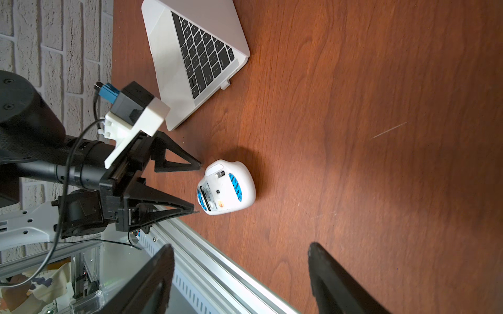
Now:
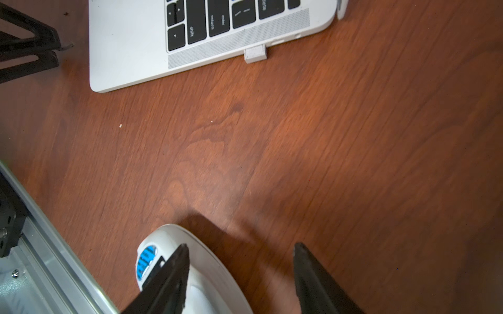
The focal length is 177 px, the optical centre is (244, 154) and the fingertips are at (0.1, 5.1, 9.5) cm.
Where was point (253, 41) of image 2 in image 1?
[222, 80]
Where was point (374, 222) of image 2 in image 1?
[288, 135]
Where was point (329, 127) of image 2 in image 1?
[261, 101]
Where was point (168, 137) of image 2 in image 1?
[203, 138]
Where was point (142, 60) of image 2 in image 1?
[185, 108]
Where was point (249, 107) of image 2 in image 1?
[230, 108]
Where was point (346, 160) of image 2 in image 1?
[271, 112]
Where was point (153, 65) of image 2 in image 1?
[189, 108]
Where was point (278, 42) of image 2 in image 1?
[232, 76]
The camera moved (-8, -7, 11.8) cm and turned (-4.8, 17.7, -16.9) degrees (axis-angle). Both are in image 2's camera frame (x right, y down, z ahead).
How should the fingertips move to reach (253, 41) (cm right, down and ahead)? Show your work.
Match in image 1: (222, 80)
Lens distortion: small
With the camera's turn undone = (222, 80) rotated by (4.8, -17.7, 16.9) degrees = (190, 44)
Parallax in x = 190 - 253 = -63 px
Pixels from centre = 190 - 244 = -54 px
Depth = (focal length * move right - pixels from centre * move ahead) / parallax = (177 * (-8) - (-54) * 11.8) / (-63) = (-1416 - (-637.2)) / (-63) = -778.8 / (-63) = 12.4 cm
Right of the camera ≈ 0.7 cm
Down from the camera ≈ -7.4 cm
Offset = (right, down, depth) - fingertips = (0.7, -7.4, 12.4) - (0.1, 5.1, 9.5) = (0.6, -12.5, 2.9) cm
Would the fingertips close on that exact spot? no
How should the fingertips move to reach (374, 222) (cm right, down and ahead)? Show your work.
Match in image 1: (288, 135)
Lens distortion: small
With the camera's turn undone = (288, 135) rotated by (4.8, -17.7, 16.9) degrees = (239, 126)
Parallax in x = 239 - 374 = -135 px
Pixels from centre = 239 - 244 = -5 px
Depth = (focal length * move right - pixels from centre * move ahead) / parallax = (177 * (-8) - (-5) * 11.8) / (-135) = (-1416 - (-59)) / (-135) = -1357 / (-135) = 10.1 cm
Right of the camera ≈ 7.5 cm
Down from the camera ≈ 3.6 cm
Offset = (right, down, depth) - fingertips = (7.5, 3.6, 10.1) - (0.1, 5.1, 9.5) = (7.4, -1.5, 0.6) cm
Would the fingertips close on that exact spot? no
